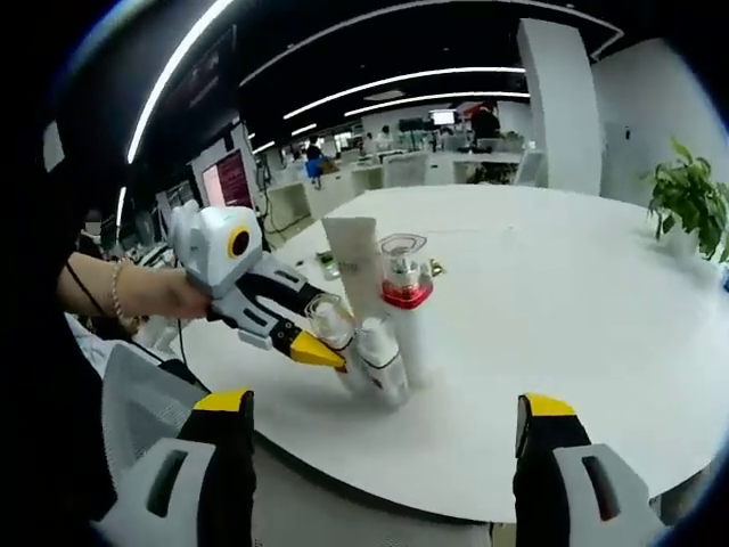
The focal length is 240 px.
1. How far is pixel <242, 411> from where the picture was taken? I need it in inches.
roughly 2.9 inches
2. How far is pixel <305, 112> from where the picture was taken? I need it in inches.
roughly 180.6 inches
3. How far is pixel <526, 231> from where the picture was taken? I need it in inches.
roughly 20.7 inches
